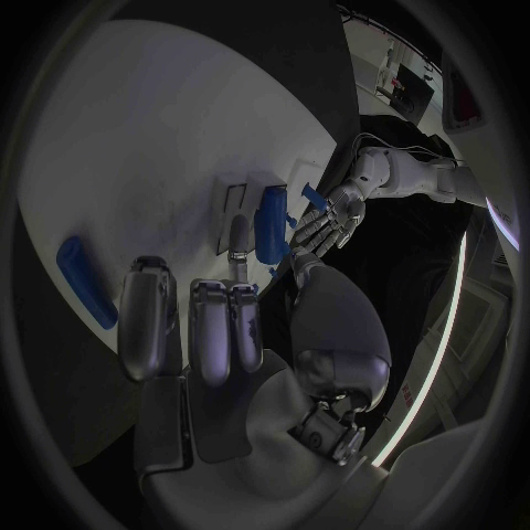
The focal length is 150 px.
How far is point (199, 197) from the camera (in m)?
0.092
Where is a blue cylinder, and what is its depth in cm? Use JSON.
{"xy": [269, 221], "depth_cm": 13.0}
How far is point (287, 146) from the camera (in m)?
0.133
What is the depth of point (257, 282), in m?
0.367
